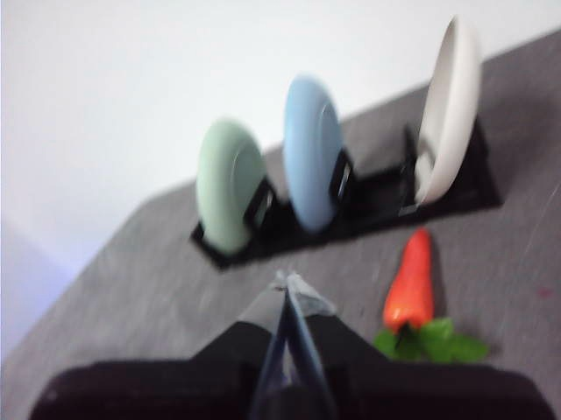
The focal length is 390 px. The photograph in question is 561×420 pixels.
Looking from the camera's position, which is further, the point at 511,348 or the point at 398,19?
the point at 398,19

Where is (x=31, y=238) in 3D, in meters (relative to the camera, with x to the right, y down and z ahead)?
(-0.815, 0.095, 1.267)

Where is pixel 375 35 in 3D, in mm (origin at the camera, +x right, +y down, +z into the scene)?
(158, -311, 711)

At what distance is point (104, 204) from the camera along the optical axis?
1157 millimetres

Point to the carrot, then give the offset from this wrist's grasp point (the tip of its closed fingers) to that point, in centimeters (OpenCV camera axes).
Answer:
(412, 285), offset (11.2, 4.3, 22.0)

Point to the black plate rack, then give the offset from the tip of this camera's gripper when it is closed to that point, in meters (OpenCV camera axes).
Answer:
(368, 206), offset (0.108, -0.030, 0.391)

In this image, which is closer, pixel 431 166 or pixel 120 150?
pixel 431 166

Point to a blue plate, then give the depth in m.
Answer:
(314, 148), 0.428 m

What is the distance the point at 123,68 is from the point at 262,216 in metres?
0.528

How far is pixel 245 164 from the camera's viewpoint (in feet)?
1.726

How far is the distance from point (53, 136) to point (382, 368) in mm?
1167

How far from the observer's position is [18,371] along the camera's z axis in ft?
2.391

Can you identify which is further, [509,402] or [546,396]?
[546,396]

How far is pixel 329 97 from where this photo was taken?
471 millimetres

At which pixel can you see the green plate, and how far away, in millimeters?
(227, 181), 475 millimeters

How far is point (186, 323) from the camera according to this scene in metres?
0.554

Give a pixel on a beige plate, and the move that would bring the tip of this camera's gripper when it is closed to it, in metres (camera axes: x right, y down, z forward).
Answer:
[449, 104], offset (0.141, -0.117, 0.213)

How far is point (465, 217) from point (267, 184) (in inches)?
10.99

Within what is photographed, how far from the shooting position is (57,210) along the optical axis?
1.198 meters

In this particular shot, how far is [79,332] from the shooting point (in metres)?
0.717

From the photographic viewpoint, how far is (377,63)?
2.436 feet

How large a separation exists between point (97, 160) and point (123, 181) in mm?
83
